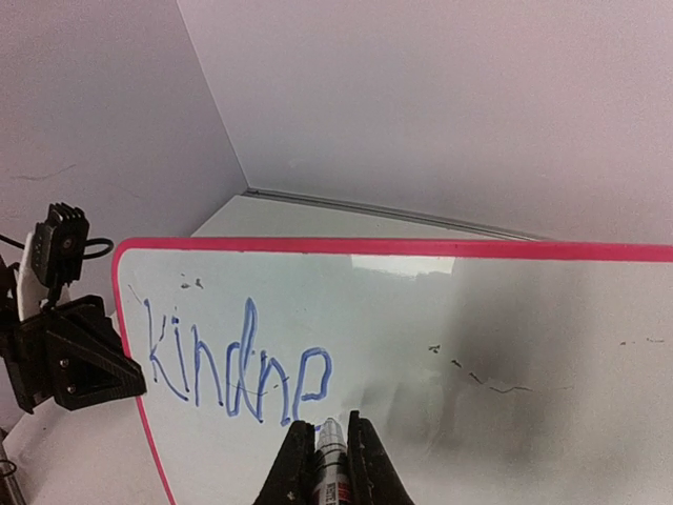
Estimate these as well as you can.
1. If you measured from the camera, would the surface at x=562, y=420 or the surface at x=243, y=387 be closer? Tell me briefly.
Should be the surface at x=562, y=420.
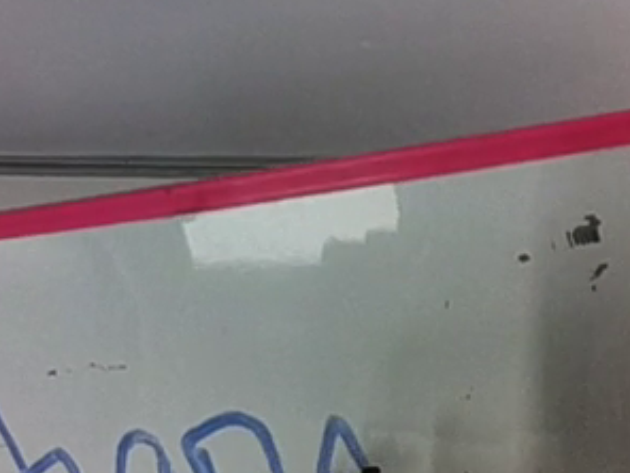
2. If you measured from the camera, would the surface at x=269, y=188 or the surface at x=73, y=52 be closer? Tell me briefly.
Should be the surface at x=269, y=188.
